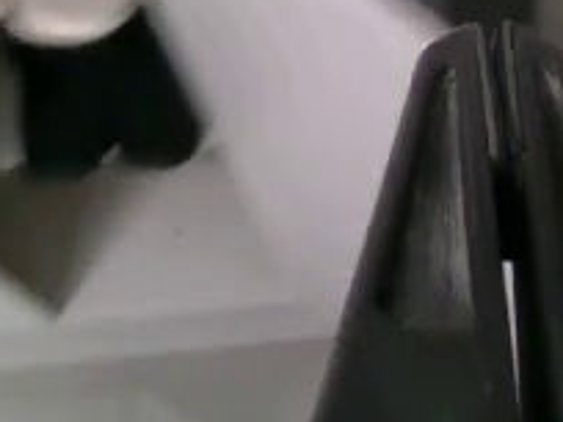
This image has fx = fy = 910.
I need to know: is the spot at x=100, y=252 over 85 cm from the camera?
yes
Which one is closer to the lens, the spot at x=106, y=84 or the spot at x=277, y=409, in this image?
spot at x=106, y=84
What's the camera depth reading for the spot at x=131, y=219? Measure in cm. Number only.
107.1
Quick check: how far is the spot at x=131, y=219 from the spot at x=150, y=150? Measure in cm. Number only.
26.3
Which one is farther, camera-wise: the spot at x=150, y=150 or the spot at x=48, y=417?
spot at x=48, y=417
